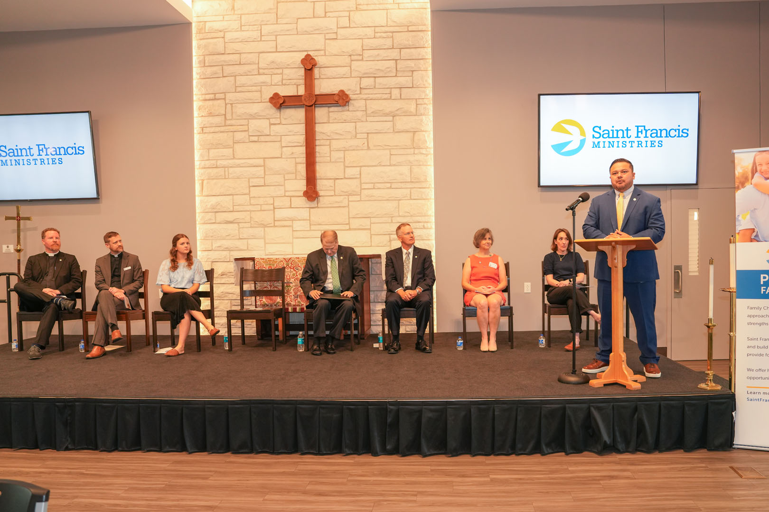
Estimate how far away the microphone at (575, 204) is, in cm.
330.7
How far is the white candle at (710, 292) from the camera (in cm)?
330.6
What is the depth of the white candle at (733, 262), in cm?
332.2
